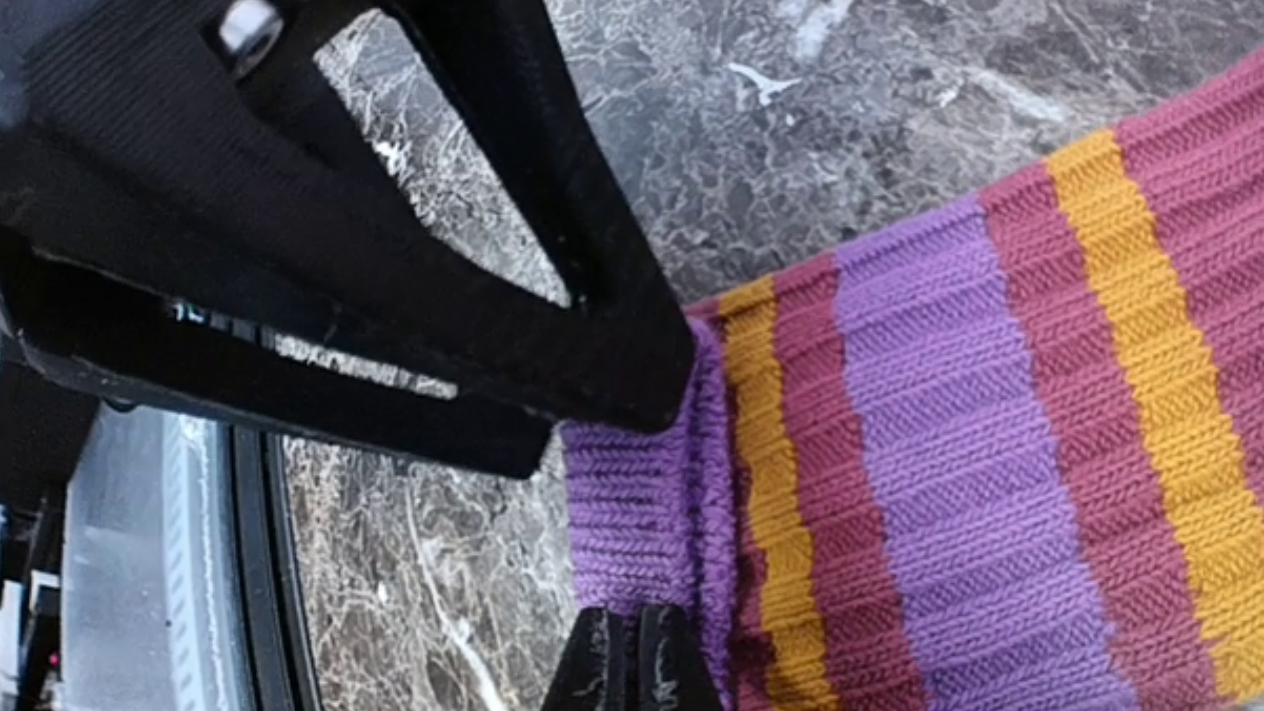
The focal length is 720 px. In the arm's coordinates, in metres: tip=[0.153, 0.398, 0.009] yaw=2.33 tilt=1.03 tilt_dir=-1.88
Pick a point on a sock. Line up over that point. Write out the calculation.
Sock: at (976, 501)
Spot straight below the gripper: (634, 636)
Offset right in the image ≈ 0.048 m
Offset up in the image ≈ 0.015 m
Image right, in the arm's axes = (cos(yaw), sin(yaw)) = (cos(2.33), sin(2.33)) = (-0.688, 0.725)
Image up, in the arm's axes = (-sin(yaw), cos(yaw)) = (-0.725, -0.688)
Move = offset right × image right + offset up × image up = 0.048 × (-0.688, 0.725) + 0.015 × (-0.725, -0.688) = (-0.044, 0.024) m
Target = tip + move = (0.153, 0.398) + (-0.044, 0.024) = (0.109, 0.422) m
Distance to move = √((-0.044)² + 0.024²) = 0.050 m
Already lined up (within 0.02 m)? 0.050 ≥ 0.02, so no
